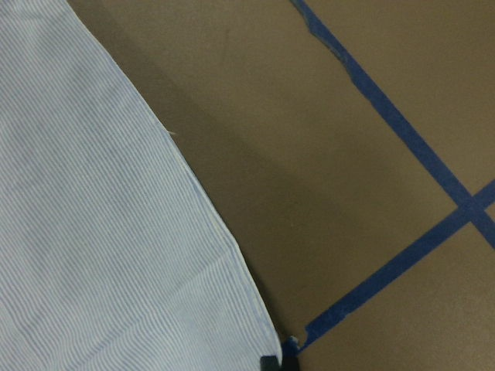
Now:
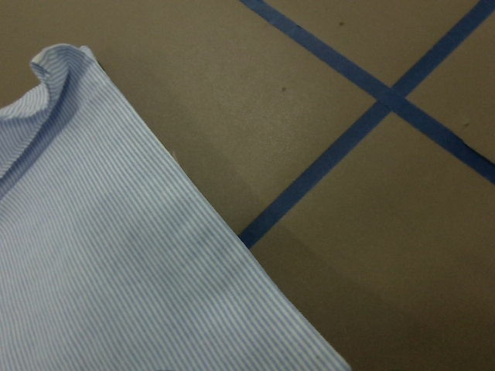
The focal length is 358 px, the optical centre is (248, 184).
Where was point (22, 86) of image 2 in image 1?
out of view
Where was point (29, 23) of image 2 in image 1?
out of view
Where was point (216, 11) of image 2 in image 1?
out of view
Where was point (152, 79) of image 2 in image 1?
out of view
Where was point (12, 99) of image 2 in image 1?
out of view
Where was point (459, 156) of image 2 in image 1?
out of view
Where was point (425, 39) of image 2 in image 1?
out of view
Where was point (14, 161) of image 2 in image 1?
out of view
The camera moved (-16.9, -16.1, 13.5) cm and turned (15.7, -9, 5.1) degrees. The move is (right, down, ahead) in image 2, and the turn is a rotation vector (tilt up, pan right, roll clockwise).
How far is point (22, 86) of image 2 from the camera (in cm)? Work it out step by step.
In image 1: out of view, so can't triangulate
Depth by eye ~ 28.2 cm
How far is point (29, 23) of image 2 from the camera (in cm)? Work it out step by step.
In image 1: out of view, so can't triangulate
Depth by eye ~ 30.5 cm
